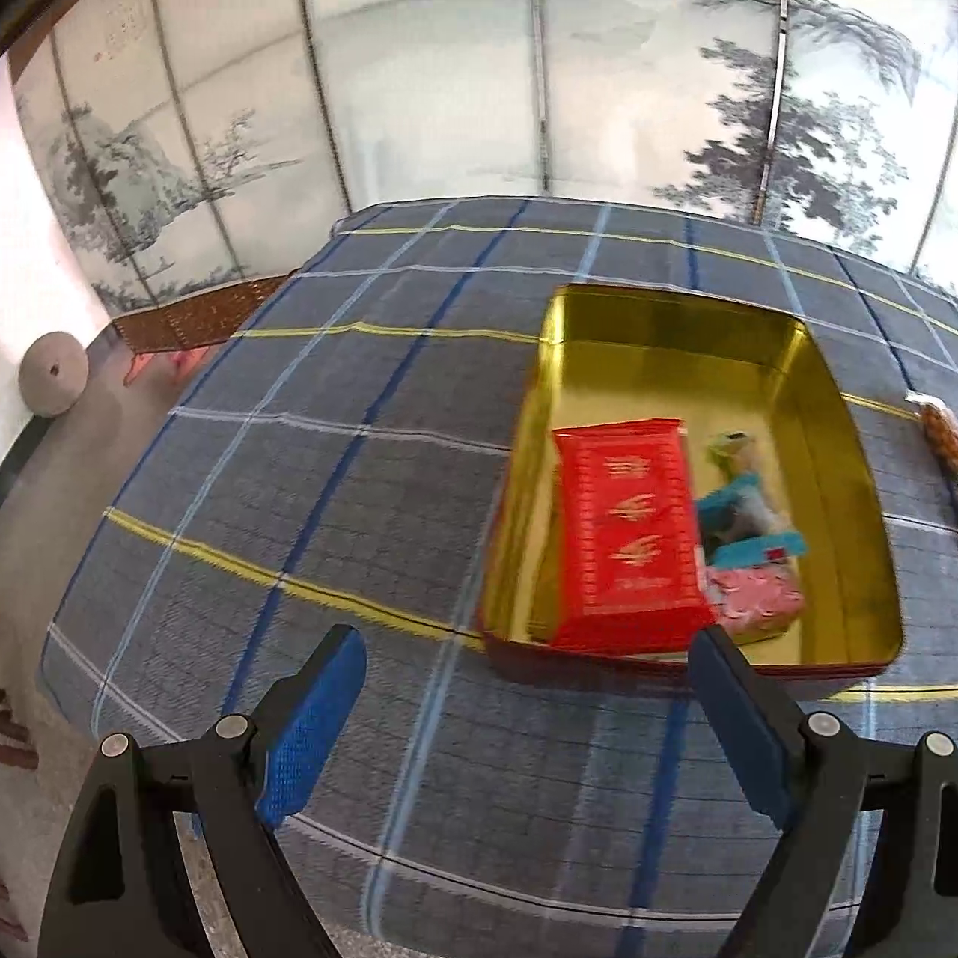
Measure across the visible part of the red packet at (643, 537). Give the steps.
Real span ≈ 5.2 cm
Endpoints: (563, 537), (697, 537)
Apparent span = 697 - 563 = 134 px
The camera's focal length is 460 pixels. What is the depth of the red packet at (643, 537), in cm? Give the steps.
Depth = focal length · real span / apparent span = 460 · 5.2 / 134 = 17.9 cm
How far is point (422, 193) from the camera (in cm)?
91.4
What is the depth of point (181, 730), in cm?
17.0
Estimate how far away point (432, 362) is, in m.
0.315
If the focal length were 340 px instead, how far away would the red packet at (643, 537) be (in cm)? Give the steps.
Depth = focal length · real span / apparent span = 340 · 5.2 / 134 = 13.2 cm
